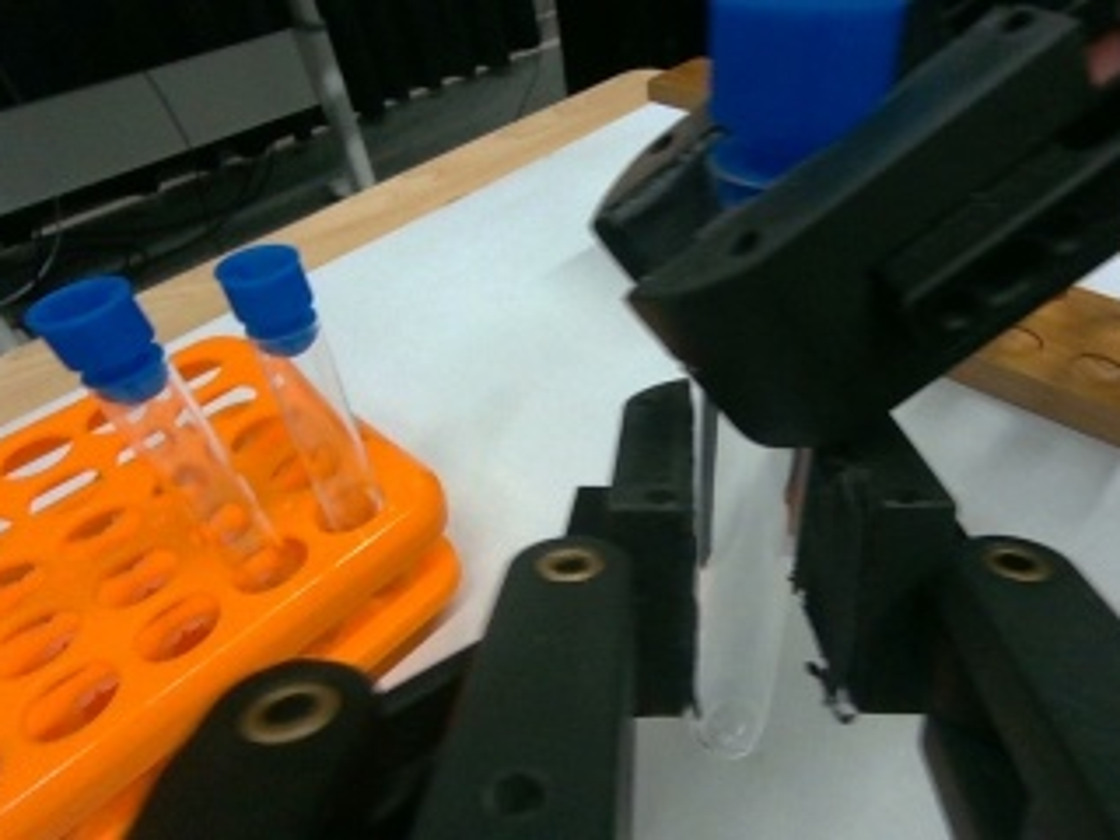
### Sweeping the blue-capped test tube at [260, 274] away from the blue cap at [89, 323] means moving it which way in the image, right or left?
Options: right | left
right

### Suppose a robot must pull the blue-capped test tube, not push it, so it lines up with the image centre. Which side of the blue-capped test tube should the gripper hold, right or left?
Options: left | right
right

